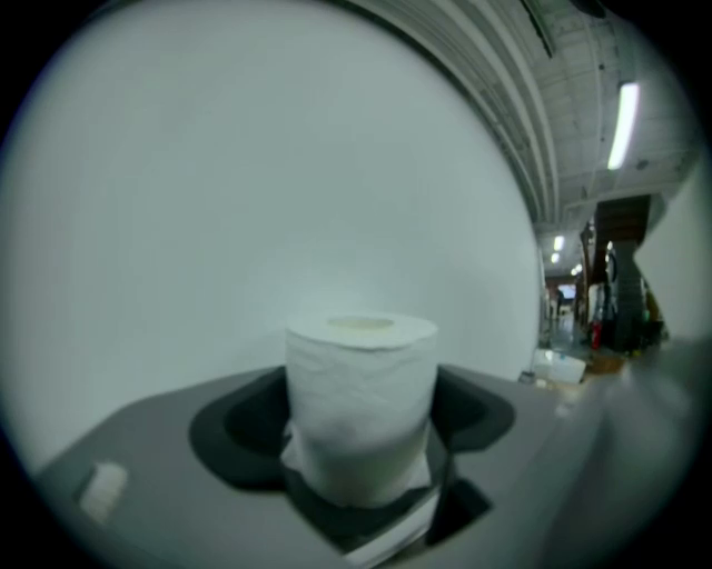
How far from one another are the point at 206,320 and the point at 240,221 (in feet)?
0.22

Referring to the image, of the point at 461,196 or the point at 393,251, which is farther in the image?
the point at 461,196

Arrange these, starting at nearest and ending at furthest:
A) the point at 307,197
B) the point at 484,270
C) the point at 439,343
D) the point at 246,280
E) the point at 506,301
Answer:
the point at 246,280, the point at 307,197, the point at 439,343, the point at 484,270, the point at 506,301

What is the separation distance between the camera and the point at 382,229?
0.15 meters

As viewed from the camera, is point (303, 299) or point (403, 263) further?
point (403, 263)

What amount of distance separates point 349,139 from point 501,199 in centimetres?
68.1

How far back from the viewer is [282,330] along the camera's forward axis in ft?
0.34

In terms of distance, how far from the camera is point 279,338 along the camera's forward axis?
10.3 cm

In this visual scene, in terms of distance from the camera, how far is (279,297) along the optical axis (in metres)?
0.10

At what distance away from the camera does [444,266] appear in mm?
207

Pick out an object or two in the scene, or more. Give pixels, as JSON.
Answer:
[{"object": "white toilet paper roll", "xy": [358, 406]}]

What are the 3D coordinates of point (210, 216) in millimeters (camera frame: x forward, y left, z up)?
(82, 93, 43)

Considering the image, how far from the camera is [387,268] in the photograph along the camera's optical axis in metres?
0.15

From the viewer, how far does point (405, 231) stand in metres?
0.17

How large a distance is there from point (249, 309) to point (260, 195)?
78 millimetres

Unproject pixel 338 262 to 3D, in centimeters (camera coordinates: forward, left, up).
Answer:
(12.8, 1.4, 1.7)

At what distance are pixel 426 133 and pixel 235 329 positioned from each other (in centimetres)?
38.2

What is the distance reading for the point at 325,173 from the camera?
0.411 feet
